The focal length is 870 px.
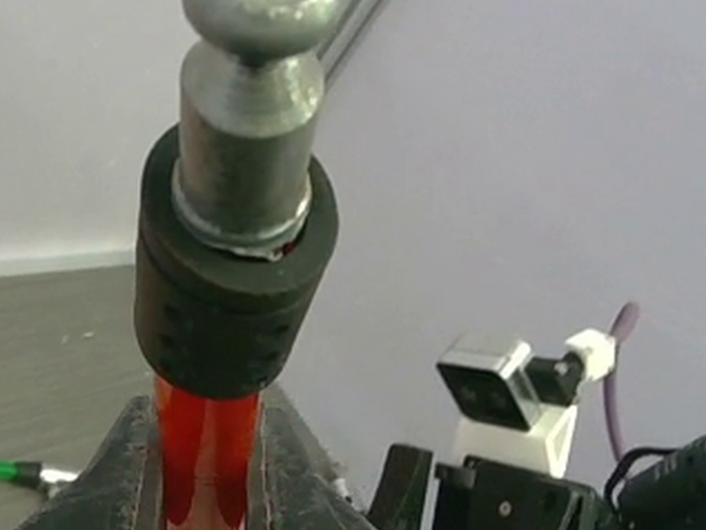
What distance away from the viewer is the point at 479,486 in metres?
0.416

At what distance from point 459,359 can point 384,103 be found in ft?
1.810

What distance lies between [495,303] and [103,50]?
1.440 feet

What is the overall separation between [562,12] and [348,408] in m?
0.456

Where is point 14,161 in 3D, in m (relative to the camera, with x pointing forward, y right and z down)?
(0.772, -0.310, -0.096)

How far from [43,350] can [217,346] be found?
0.760 meters

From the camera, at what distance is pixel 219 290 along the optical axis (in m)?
0.078

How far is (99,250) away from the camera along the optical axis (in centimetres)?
95.1

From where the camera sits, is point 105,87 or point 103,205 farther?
point 103,205

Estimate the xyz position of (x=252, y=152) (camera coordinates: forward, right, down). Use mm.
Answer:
(67, -8, -9)

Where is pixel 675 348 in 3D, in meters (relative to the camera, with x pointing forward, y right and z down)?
(0.789, 0.271, 0.073)

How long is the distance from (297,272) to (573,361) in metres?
0.358

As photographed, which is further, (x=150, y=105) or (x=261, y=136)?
(x=150, y=105)

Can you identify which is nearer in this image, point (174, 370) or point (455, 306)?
point (174, 370)

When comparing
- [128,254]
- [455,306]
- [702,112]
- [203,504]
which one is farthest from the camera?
[128,254]

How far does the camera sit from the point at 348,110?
0.963 meters

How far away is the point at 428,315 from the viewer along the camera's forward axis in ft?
3.028

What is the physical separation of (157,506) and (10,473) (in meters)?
0.626

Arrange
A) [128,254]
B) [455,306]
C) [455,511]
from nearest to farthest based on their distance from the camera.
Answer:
[455,511]
[455,306]
[128,254]

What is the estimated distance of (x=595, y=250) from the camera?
0.821m

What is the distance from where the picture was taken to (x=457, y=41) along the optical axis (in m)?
0.884

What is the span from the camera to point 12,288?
0.826m

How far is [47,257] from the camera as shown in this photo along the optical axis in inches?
35.08
